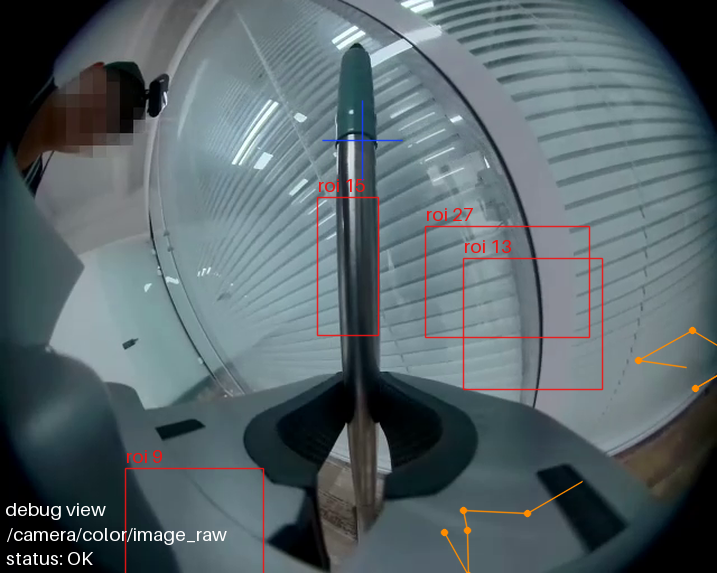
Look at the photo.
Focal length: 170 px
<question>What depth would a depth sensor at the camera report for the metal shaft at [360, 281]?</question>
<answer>3.4in</answer>
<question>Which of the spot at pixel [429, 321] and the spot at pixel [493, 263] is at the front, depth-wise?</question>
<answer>The spot at pixel [493, 263]</answer>
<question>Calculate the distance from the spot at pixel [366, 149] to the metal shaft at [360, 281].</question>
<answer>3.0in</answer>
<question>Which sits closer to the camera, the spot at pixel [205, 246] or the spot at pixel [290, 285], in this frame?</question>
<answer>The spot at pixel [290, 285]</answer>
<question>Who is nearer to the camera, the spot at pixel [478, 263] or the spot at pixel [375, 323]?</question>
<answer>The spot at pixel [375, 323]</answer>
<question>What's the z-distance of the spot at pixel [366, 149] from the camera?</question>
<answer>3.2in</answer>
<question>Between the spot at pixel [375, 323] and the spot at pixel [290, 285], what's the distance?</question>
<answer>8.3in</answer>
